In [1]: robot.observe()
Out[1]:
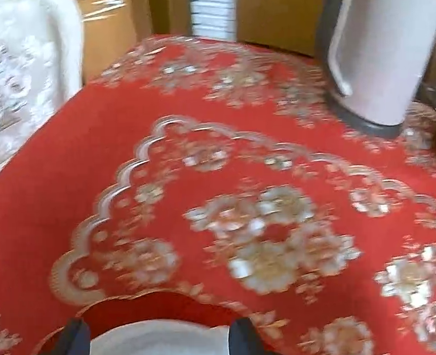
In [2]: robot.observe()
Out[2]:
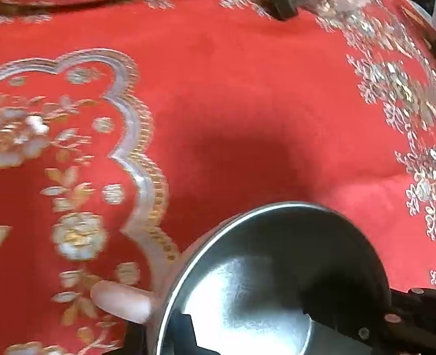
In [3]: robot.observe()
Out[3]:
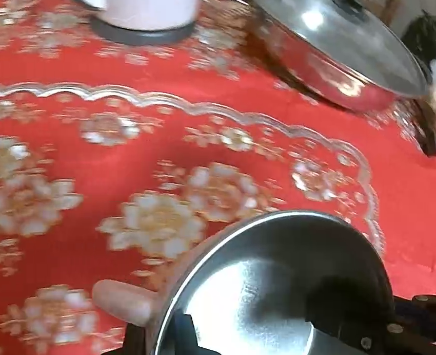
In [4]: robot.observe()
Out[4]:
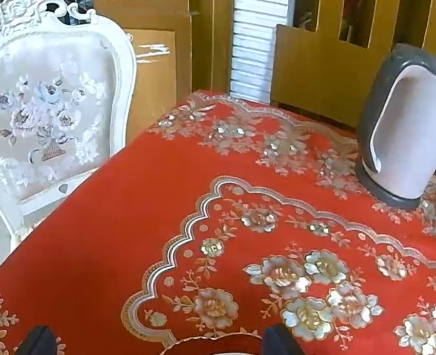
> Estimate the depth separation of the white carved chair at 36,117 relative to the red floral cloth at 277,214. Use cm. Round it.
about 21 cm
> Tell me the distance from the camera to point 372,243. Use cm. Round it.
about 41 cm
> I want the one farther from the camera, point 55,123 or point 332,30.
point 332,30
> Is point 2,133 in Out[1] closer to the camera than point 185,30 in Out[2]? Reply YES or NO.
NO
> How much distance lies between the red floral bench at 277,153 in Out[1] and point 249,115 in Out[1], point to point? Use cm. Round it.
about 8 cm
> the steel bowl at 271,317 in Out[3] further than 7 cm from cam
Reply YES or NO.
YES
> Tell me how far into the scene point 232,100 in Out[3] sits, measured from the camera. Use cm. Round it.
about 33 cm
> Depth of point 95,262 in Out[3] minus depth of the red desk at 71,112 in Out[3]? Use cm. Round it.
about -7 cm
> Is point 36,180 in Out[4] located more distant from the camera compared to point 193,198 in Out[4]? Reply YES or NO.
YES
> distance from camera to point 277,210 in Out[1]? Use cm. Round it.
about 33 cm
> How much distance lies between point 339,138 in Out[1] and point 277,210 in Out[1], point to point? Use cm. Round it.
about 17 cm
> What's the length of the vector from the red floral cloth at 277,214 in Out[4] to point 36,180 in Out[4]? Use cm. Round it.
about 60 cm
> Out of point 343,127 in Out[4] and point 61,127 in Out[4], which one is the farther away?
point 343,127 in Out[4]
